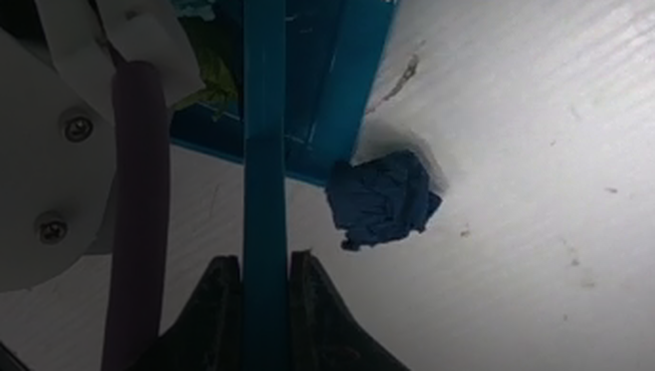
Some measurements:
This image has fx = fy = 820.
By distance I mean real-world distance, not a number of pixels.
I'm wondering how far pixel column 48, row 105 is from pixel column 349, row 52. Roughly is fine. 5 inches
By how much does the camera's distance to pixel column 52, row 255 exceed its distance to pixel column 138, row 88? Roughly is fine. 1 inch
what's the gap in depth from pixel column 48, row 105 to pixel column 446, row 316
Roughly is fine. 7 inches
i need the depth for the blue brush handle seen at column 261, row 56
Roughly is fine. 5 inches
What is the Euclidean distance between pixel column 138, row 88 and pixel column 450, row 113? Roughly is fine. 6 inches
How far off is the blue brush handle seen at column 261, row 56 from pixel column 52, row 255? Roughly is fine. 2 inches
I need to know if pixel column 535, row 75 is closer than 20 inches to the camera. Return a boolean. true
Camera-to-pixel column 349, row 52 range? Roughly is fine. 10 inches
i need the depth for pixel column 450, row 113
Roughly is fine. 10 inches
